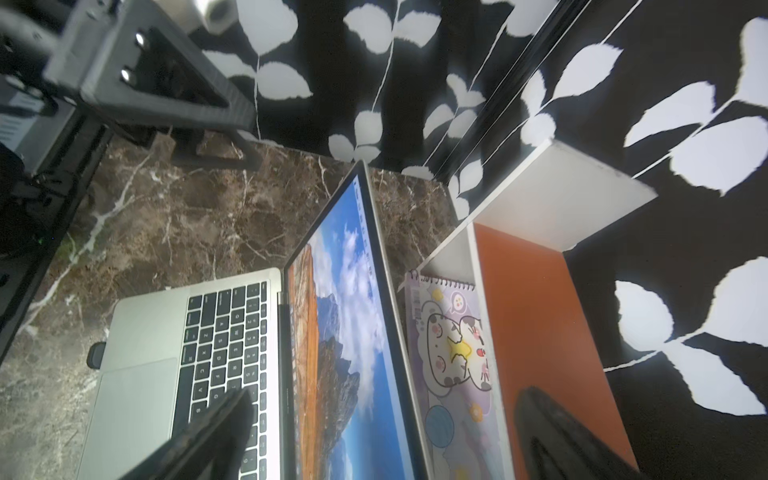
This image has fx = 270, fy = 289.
Query: For the cartoon-cat notebook, what's the left/right correction for the gripper? Tell me briefly.
Result: Probably 90 mm right.
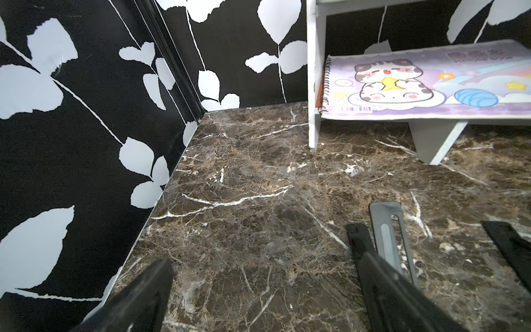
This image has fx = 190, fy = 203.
Query: For the cartoon-cat notebook, what's the left/right correction for the gripper? Tell me briefly.
Result: Probably 286 mm right.
